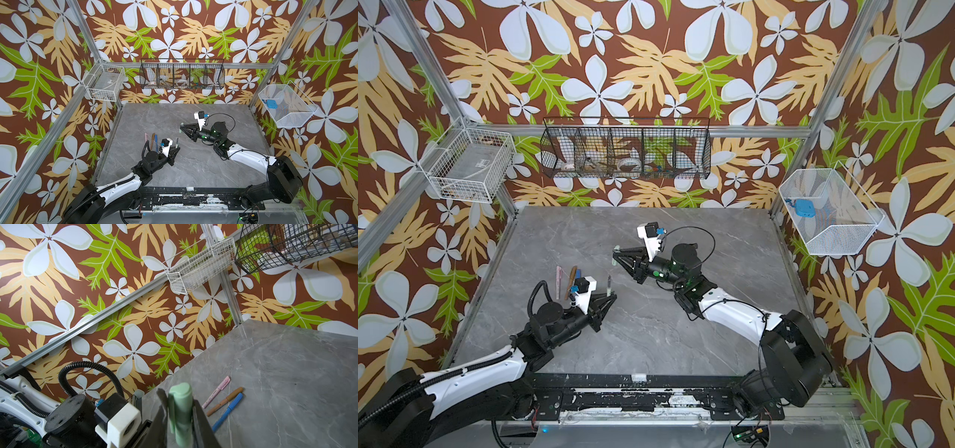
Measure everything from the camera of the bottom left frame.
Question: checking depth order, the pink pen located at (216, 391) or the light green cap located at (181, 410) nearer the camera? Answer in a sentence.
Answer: The nearer to the camera, of the pink pen located at (216, 391) and the light green cap located at (181, 410), is the light green cap.

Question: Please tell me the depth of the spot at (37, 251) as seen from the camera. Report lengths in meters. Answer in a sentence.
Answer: Measured from the camera, the spot at (37, 251) is 0.445 m away.

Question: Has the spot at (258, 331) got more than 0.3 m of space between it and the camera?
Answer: Yes

